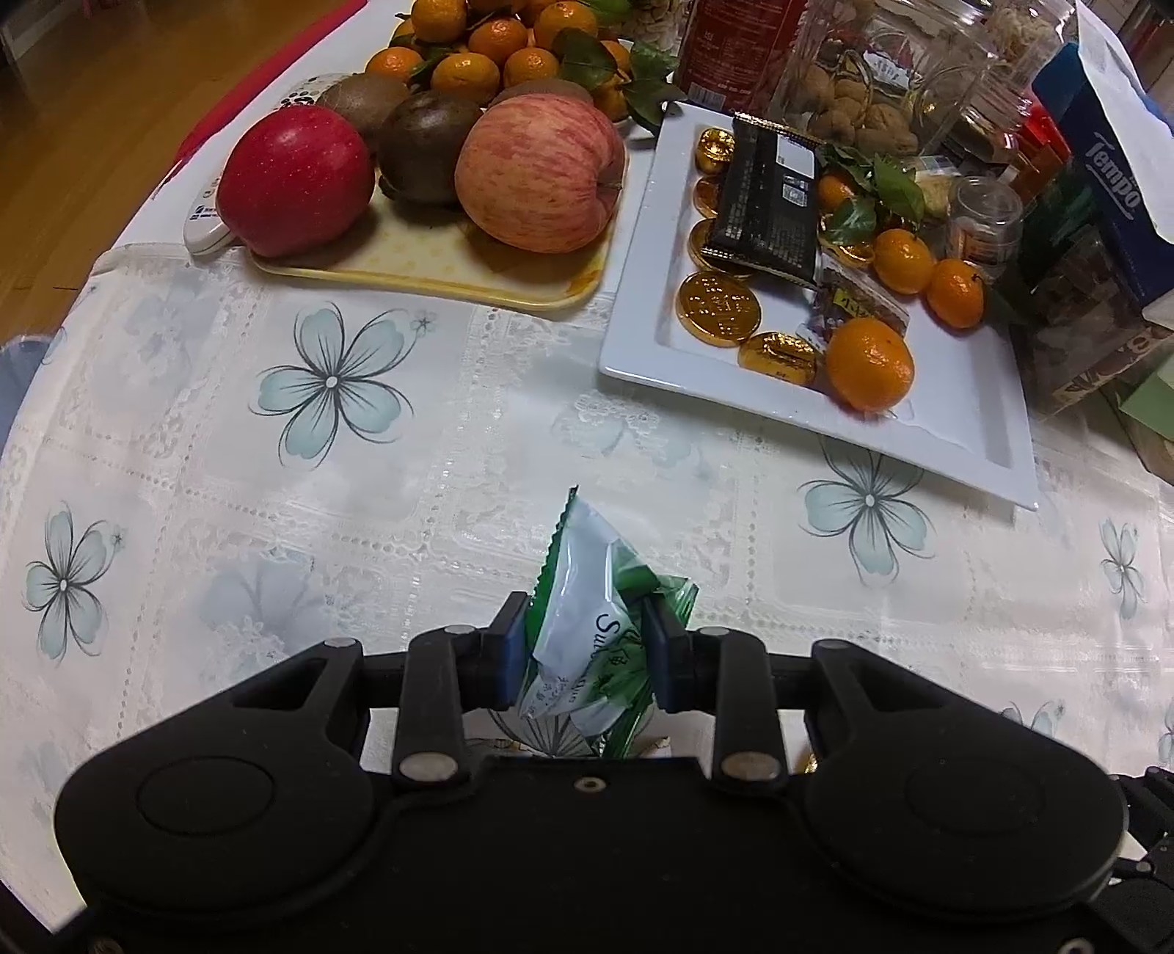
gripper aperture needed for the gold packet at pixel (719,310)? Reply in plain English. 41 mm or so.
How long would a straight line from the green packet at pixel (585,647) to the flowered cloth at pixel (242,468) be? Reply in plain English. Approximately 173 mm.
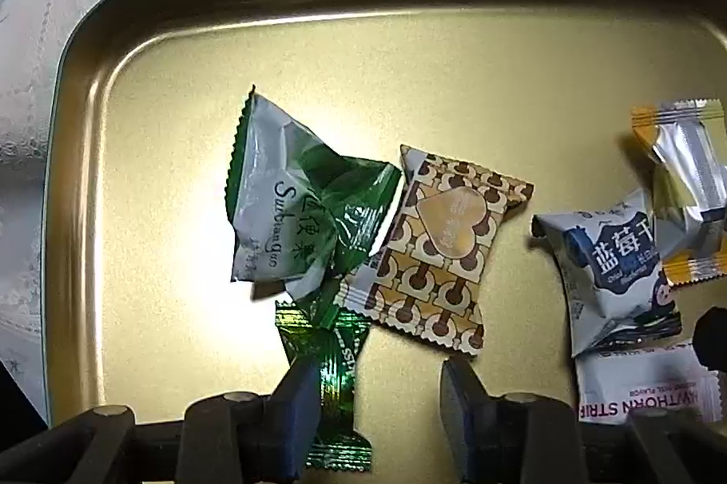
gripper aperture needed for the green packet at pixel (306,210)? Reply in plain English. 54 mm or so.
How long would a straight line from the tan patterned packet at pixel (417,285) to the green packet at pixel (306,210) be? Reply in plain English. Approximately 46 mm.
